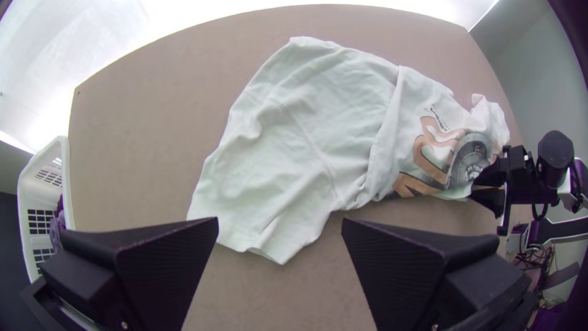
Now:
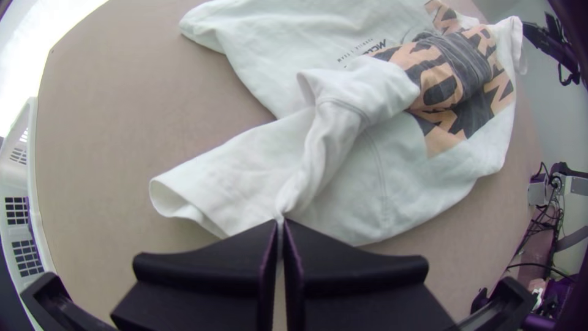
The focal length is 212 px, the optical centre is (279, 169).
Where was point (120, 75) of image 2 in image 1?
[152, 149]
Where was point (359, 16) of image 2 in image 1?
[350, 108]
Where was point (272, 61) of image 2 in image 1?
[272, 161]
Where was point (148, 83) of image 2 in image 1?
[177, 164]
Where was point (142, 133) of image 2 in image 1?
[175, 205]
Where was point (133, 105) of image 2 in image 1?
[165, 180]
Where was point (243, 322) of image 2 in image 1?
on the gripper
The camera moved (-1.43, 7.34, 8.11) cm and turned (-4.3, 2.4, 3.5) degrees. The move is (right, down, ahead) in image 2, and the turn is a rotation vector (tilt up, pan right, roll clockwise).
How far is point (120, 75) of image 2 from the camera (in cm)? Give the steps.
Same point in image 1: (152, 149)
Lens distortion: too large to triangulate
Depth ~ 17.8 cm
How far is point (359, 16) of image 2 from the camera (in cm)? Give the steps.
Same point in image 1: (350, 108)
Lens distortion: too large to triangulate
Depth ~ 19.2 cm
